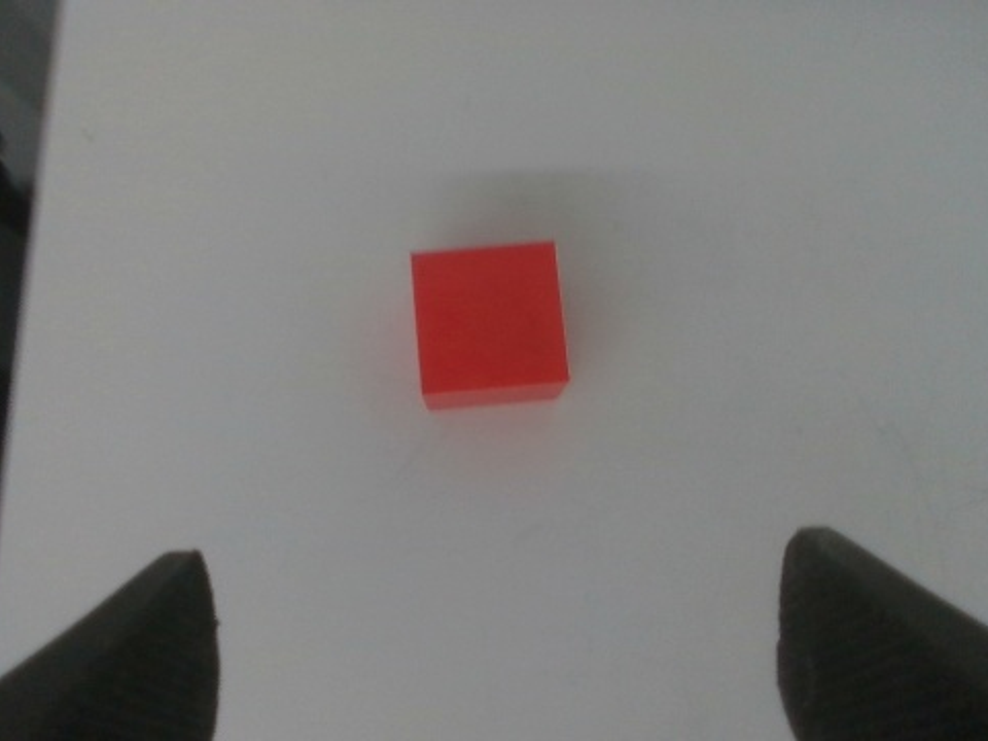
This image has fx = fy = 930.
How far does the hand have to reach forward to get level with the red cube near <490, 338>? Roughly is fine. approx. 19cm
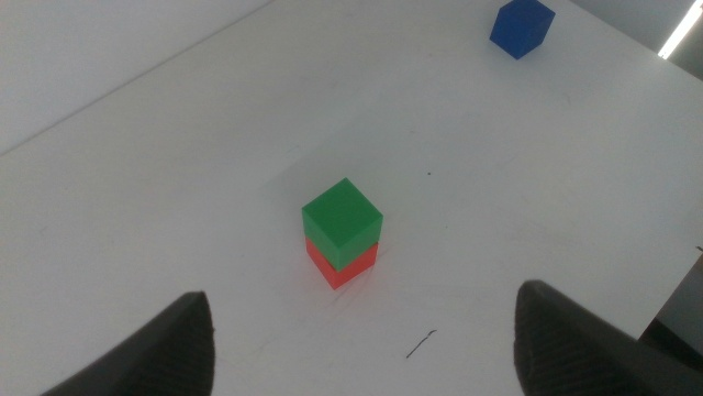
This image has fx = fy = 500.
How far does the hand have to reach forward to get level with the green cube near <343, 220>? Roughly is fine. approx. 28cm
